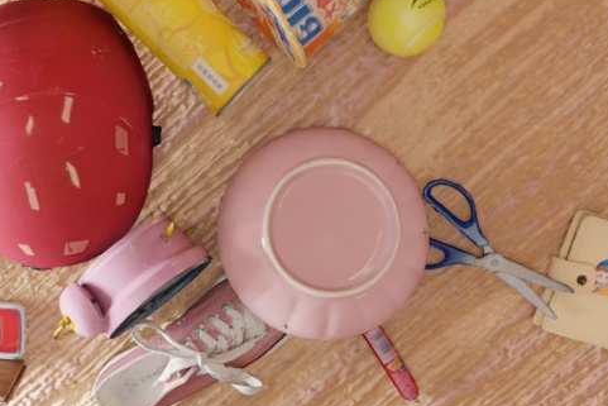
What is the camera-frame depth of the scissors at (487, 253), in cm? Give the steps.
Edges: (423, 189), (556, 316)
Real size across the view ≈ 16.7 cm
Size in pixels = √((556 - 423)² + (316 - 189)²) = 184 px
Focal length ≈ 1160 px
Depth = focal length · real size / size in pixels = 1160 · 16.7 / 184 = 105.3 cm
